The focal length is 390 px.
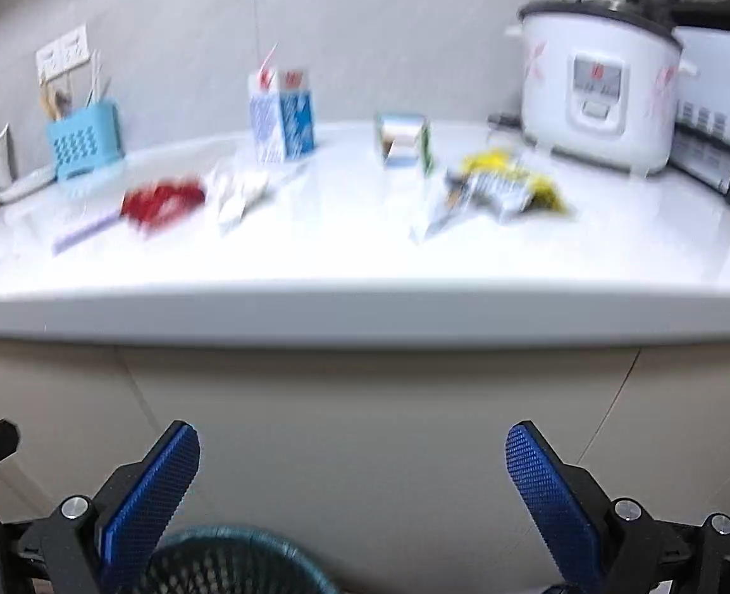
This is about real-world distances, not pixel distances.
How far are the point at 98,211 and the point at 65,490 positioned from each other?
1.550 feet

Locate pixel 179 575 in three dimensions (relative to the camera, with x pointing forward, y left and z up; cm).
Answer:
(36.5, 23.9, -35.5)

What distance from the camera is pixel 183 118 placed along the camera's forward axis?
0.65m

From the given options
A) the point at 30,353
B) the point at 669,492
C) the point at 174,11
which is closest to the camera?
the point at 30,353

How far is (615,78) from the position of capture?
32.6 cm

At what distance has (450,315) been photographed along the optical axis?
7.79 inches

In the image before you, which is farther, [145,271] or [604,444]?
[604,444]

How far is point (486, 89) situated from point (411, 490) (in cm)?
63.9

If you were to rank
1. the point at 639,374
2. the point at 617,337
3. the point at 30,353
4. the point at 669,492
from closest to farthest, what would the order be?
the point at 617,337, the point at 639,374, the point at 30,353, the point at 669,492

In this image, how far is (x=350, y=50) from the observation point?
1.905 ft

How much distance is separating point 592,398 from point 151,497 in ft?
0.93

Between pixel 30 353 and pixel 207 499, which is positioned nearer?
pixel 30 353

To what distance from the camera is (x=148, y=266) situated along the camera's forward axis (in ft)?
0.73

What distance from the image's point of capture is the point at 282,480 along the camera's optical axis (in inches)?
12.89

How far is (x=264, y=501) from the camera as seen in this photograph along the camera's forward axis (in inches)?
14.05

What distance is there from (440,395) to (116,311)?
21.8 centimetres

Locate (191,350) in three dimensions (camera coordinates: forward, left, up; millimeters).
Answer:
(244, 118, -35)

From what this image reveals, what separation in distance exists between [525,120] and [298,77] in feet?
1.03

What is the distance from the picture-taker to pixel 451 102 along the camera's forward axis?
2.043 feet

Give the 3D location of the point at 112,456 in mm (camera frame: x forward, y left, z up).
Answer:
(349, 289, -178)

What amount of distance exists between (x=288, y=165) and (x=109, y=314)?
25.4 centimetres

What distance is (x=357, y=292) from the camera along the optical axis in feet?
0.64

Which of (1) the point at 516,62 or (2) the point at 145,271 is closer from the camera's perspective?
(2) the point at 145,271
